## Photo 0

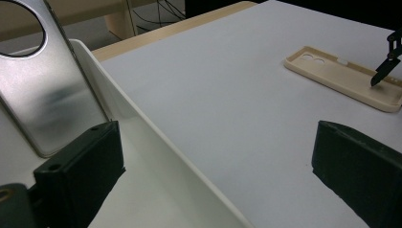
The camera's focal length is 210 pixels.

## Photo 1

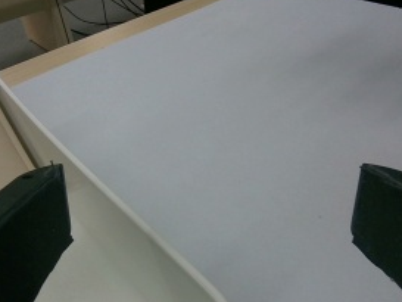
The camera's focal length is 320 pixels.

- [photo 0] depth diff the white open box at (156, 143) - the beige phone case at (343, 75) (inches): -7
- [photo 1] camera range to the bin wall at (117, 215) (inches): 6
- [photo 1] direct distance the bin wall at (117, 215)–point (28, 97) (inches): 11
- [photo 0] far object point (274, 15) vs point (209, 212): point (274, 15)
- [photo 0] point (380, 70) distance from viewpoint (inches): 11
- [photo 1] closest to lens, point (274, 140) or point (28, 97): point (274, 140)
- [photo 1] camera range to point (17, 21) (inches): 88
